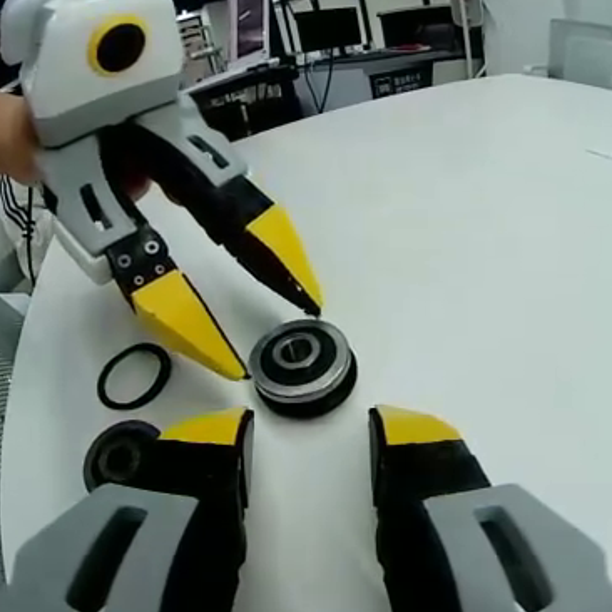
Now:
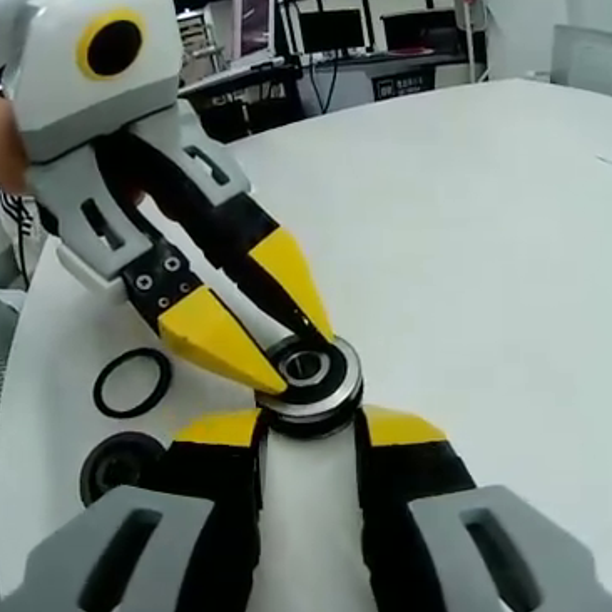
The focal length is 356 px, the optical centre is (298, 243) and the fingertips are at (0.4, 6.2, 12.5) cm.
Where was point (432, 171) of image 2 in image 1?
[425, 166]
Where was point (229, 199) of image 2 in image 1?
[229, 181]
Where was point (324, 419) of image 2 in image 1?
[314, 399]
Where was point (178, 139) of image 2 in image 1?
[180, 129]
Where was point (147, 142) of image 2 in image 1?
[152, 132]
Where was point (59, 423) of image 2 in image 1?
[65, 416]
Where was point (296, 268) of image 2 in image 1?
[290, 241]
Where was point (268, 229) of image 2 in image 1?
[264, 206]
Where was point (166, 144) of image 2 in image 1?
[170, 133]
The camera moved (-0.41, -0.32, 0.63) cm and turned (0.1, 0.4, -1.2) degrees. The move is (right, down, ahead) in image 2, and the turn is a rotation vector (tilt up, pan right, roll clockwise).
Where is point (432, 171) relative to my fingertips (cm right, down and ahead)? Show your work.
In image 1: (425, 166)
Lens distortion: small
Without the rotation = (425, 166) rotated by (-0.1, -0.4, 1.2) degrees = (424, 169)
Shift in x = 424 − 432 = -8 px, too small to triangulate
Estimated depth ≈ 31.3 cm
Right of the camera ≈ 12.6 cm
Down from the camera ≈ -6.8 cm
Offset = (right, down, depth) − fingertips = (12.6, -6.8, 31.3) − (0.4, 6.2, 12.5) = (12.2, -13.0, 18.8) cm
Is that point where the fingertips would close? no
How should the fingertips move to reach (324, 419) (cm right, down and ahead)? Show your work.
In image 1: (314, 399)
Lens distortion: too large to triangulate
Estimated depth ≈ 11.3 cm
Right of the camera ≈ 0.9 cm
Down from the camera ≈ 6.1 cm
Offset = (right, down, depth) − fingertips = (0.9, 6.1, 11.3) − (0.4, 6.2, 12.5) = (0.5, -0.1, -1.2) cm
Is that point where the fingertips would close? yes
